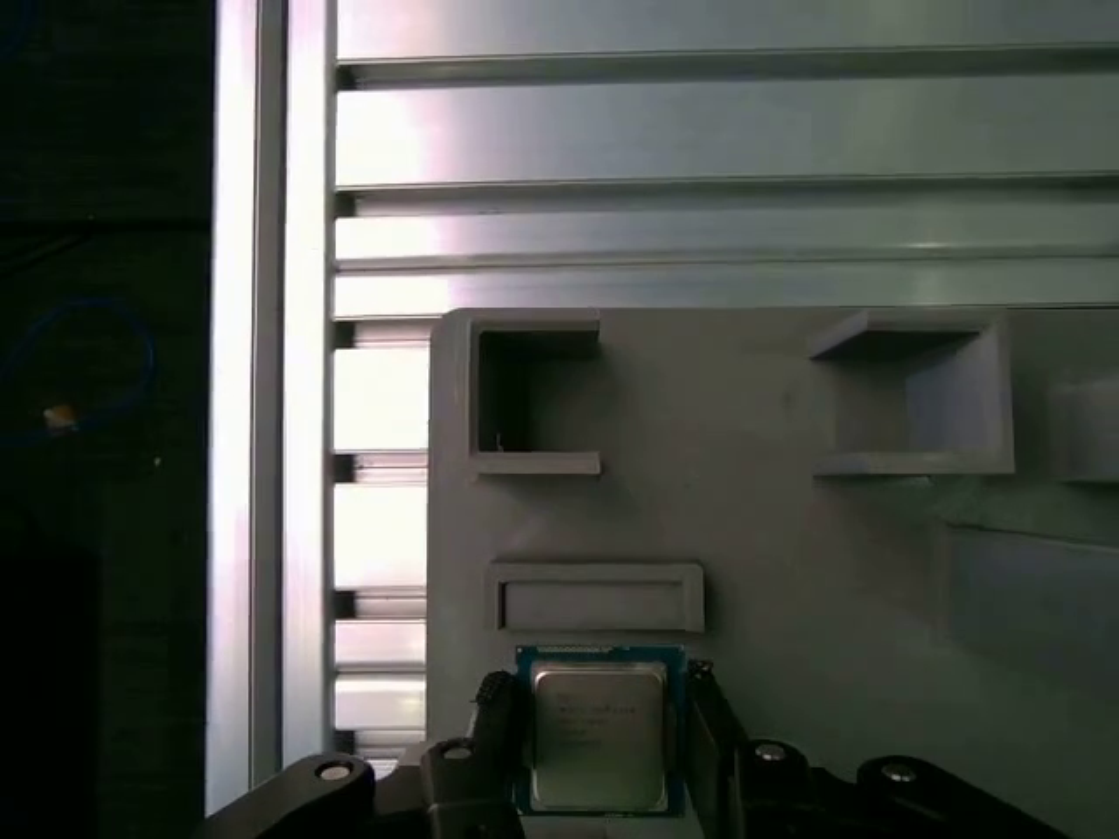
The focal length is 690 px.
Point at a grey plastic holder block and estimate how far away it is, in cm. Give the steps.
Pixel: (530, 595)
Opposite edges: (486, 596), (703, 596)
Size in the image = 703 − 486 = 217 px
Actual size ≈ 5.7 cm
Depth = focal length × actual size ÷ size in the image = 690 × 5.7 ÷ 217 = 18.1 cm
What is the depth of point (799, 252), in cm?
20.6
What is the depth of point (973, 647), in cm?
19.0
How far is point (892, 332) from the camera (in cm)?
16.2
